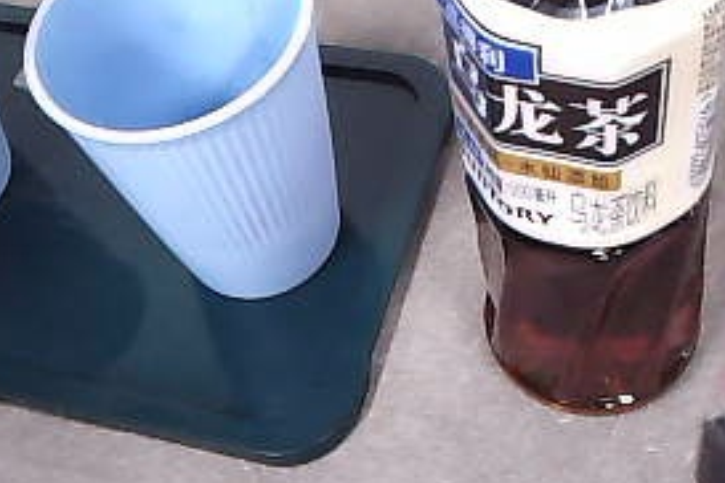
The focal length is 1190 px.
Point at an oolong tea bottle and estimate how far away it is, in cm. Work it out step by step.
Location: (593, 75)
Opposite edges: (445, 48), (717, 79)
Size in pixels = sqrt((717 - 445)^2 + (79 - 48)^2) = 274 px
Physical size: about 5.6 cm
Distance = focal length * physical size / size in pixels = 1190 * 5.6 / 274 = 24.3 cm
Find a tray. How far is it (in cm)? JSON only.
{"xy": [30, 327], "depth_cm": 41.0}
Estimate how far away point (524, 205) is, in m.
0.28
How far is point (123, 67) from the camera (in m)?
0.38
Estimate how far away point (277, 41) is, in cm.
36.9
